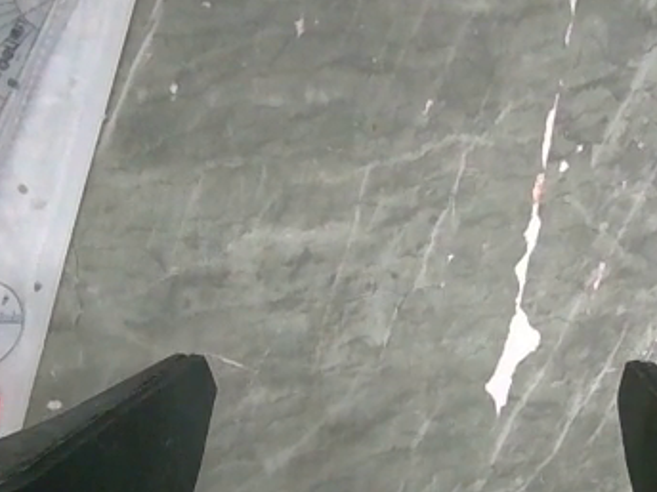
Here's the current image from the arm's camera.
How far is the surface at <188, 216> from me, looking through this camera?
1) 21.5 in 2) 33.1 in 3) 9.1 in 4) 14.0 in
3)
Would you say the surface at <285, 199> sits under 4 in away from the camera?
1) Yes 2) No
2)
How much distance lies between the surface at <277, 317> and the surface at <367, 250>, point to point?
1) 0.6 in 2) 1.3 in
2)
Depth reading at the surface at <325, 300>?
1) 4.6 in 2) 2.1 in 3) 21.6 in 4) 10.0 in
4)
